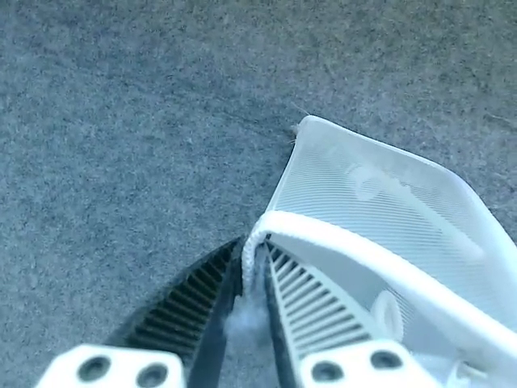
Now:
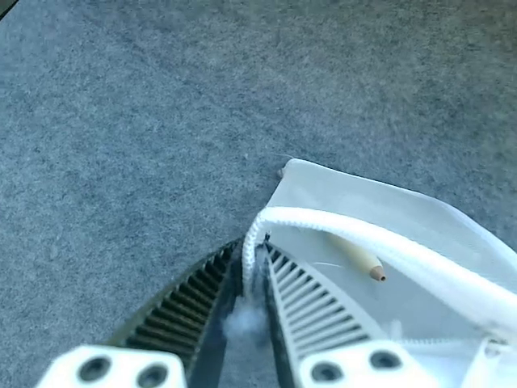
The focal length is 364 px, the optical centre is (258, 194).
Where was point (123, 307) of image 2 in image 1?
[114, 314]
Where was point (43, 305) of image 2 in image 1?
[40, 331]
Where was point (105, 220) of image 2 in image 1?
[72, 238]
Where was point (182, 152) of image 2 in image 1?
[127, 151]
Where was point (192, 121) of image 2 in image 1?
[127, 116]
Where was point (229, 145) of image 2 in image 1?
[171, 132]
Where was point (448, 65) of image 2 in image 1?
out of view
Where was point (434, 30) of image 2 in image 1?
out of view
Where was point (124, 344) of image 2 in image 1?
on the gripper
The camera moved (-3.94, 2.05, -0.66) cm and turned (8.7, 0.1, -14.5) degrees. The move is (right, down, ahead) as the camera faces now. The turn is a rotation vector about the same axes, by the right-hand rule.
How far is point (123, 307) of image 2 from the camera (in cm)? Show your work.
In image 1: (114, 314)
Lens distortion: small
Without the rotation = (114, 314) rotated by (-8.7, -0.1, 14.5) degrees = (71, 335)
Disparity in x = 71 - 123 = -52 px
Pixels from centre = 71 - 258 = -187 px
Depth = (focal length * move right - pixels from centre * move ahead) / disparity = (364 * (-3.94) - (-187) * (-0.66)) / (-52) = (-1434.16 - 123.42) / (-52) = -1557.58 / (-52) = 30.0 cm
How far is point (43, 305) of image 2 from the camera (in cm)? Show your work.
In image 1: (40, 331)
Lens distortion: small
Without the rotation = (40, 331) rotated by (-8.7, -0.1, 14.5) degrees = (-10, 333)
Disparity in x = -10 - 43 = -53 px
Pixels from centre = -10 - 258 = -268 px
Depth = (focal length * move right - pixels from centre * move ahead) / disparity = (364 * (-3.94) - (-268) * (-0.66)) / (-53) = (-1434.16 - 176.88) / (-53) = -1611.04 / (-53) = 30.4 cm
